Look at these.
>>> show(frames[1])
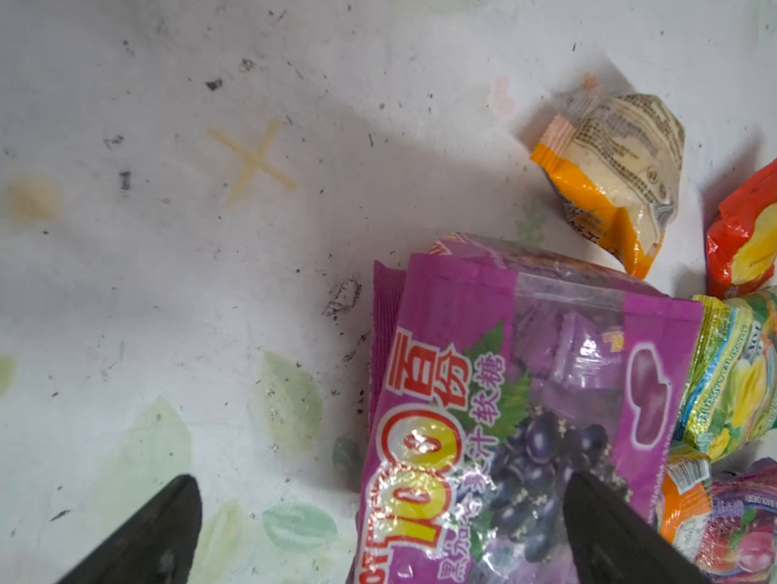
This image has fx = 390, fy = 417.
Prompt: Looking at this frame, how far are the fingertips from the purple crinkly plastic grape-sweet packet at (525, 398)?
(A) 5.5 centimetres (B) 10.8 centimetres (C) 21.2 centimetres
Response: A

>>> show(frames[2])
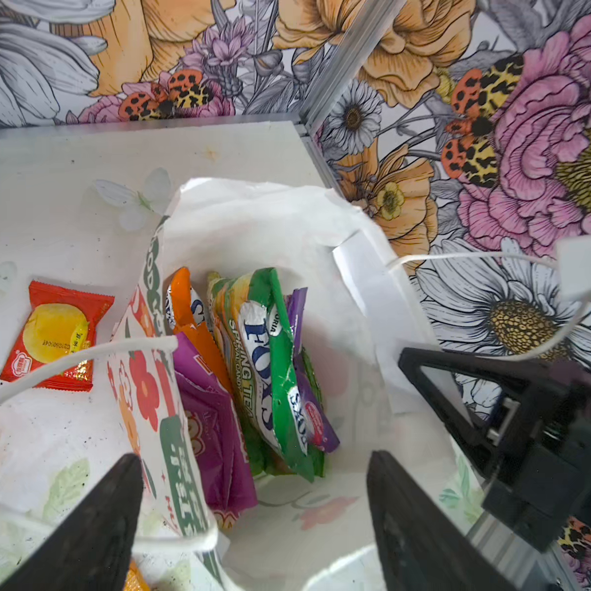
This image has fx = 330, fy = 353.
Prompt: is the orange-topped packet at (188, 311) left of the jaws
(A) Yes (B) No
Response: A

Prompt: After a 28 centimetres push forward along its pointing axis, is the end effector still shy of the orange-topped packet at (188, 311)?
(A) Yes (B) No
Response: B

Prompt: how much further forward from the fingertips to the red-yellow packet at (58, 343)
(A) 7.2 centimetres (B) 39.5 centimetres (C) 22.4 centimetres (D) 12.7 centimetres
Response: C

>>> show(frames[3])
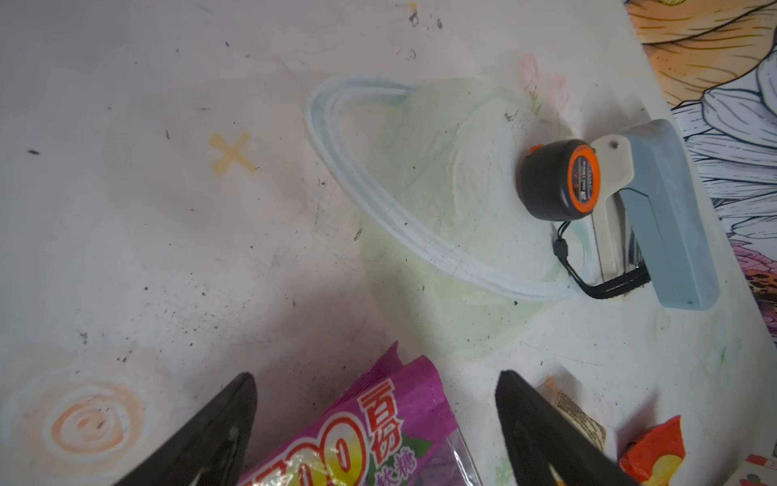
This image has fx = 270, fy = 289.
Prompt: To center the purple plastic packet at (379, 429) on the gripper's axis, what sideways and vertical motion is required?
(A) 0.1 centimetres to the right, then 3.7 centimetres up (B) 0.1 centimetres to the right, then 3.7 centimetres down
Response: B

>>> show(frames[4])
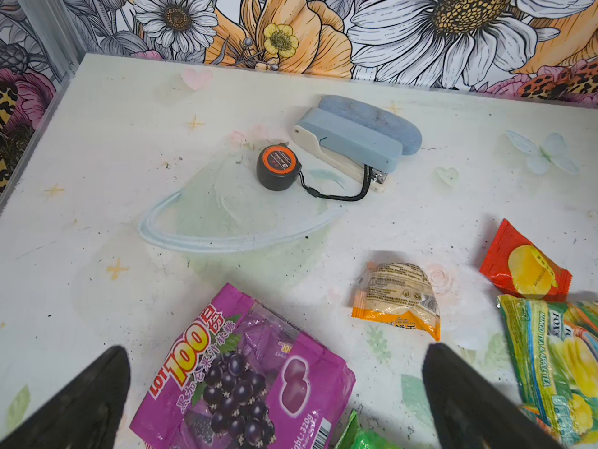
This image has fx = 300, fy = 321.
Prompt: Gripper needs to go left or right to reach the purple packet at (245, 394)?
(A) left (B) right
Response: A

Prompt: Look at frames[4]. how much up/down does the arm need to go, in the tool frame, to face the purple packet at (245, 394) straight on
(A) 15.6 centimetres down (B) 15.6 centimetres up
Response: A

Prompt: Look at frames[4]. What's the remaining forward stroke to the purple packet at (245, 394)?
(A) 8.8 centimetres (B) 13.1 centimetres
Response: A

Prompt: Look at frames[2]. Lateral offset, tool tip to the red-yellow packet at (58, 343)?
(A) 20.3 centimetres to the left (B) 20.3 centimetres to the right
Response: A

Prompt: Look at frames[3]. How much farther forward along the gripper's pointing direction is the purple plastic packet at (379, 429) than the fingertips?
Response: 0.9 centimetres

